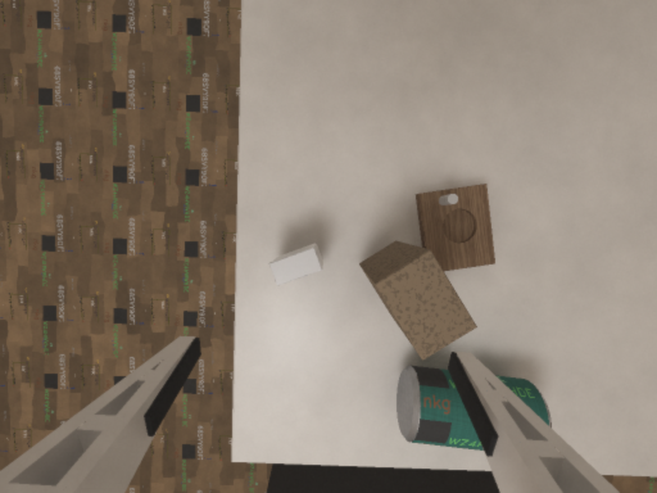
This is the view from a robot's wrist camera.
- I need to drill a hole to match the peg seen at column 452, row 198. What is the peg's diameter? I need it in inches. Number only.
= 0.4
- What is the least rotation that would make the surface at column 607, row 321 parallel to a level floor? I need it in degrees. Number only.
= 0
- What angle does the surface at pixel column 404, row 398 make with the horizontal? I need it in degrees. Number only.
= 90
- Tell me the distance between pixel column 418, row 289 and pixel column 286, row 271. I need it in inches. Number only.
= 4.3
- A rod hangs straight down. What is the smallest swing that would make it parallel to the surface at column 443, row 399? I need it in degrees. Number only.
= 53
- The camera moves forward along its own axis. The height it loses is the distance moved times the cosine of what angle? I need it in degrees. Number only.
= 4
